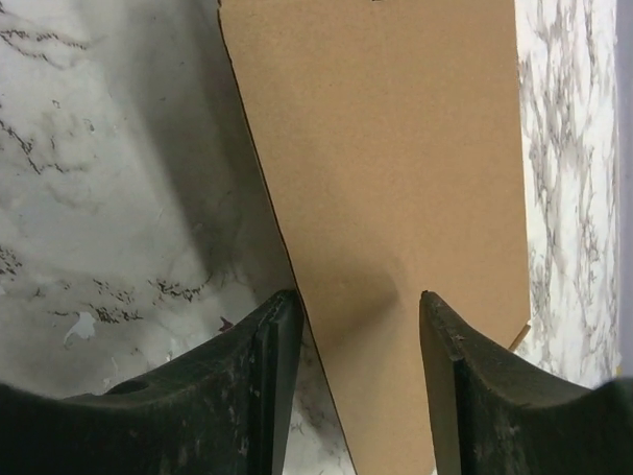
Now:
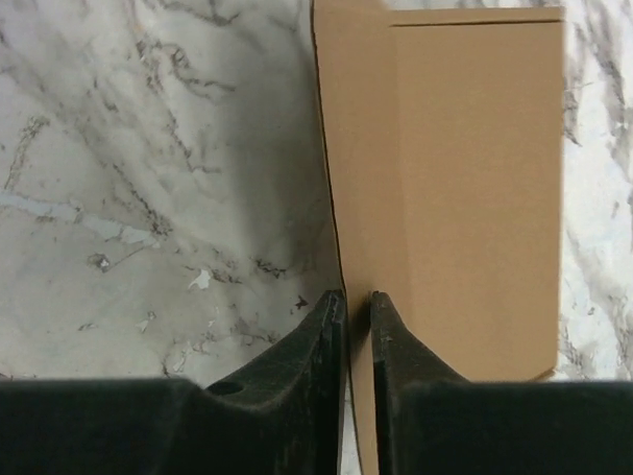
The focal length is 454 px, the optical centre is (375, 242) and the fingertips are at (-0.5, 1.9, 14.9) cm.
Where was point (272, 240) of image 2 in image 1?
[177, 253]
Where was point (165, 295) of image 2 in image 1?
[27, 361]
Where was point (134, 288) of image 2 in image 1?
out of view
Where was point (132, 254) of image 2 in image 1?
out of view
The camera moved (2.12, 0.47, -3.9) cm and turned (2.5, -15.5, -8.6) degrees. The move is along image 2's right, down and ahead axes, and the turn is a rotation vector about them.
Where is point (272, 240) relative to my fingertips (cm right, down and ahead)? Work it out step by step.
In image 1: (177, 253)
Lens distortion: small
With the camera's turn undone = (177, 253) rotated by (-2.5, 15.5, 8.6) degrees = (309, 253)
Shift in x = 309 − 272 = 37 px
Pixels from centre = 309 − 375 = -66 px
Depth = (focal length × move right − pixels from centre × move ahead) ÷ shift = (454 × 2.12 − (-66) × (-3.9)) ÷ 37 = (962.48 − 257.4) ÷ 37 = 705.08 ÷ 37 = 19.1 cm
Right of the camera = (x − centre x) × depth ÷ focal length = (272 − 375) × 19.1 ÷ 454 = -4.3 cm
Down from the camera = (y − centre y) × depth ÷ focal length = (240 − 242) × 19.1 ÷ 454 = -0.1 cm
Offset = (right, down, depth) − fingertips = (-4.3, -0.1, 19.1) − (-0.5, 1.9, 14.9) = (-3.8, -2.0, 4.2) cm
Between the fingers? no
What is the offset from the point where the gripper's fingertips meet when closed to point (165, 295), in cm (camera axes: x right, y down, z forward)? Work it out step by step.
In image 1: (27, 361)
Lens distortion: small
With the camera's turn undone = (27, 361) rotated by (-2.5, 15.5, 8.6) degrees = (177, 325)
Shift in y = 325 − 295 = 30 px
Pixels from centre = 325 − 242 = 83 px
Depth = (focal length × move down − pixels from centre × move ahead) ÷ shift = (454 × 0.47 − 83 × (-3.9)) ÷ 30 = (213.38 − (-323.7)) ÷ 30 = 537.08 ÷ 30 = 17.9 cm
Right of the camera = (x − centre x) × depth ÷ focal length = (165 − 375) × 17.9 ÷ 454 = -8.3 cm
Down from the camera = (y − centre y) × depth ÷ focal length = (295 − 242) × 17.9 ÷ 454 = 2.1 cm
Offset = (right, down, depth) − fingertips = (-8.3, 2.1, 17.9) − (-0.5, 1.9, 14.9) = (-7.8, 0.2, 3.0) cm
Between the fingers? no
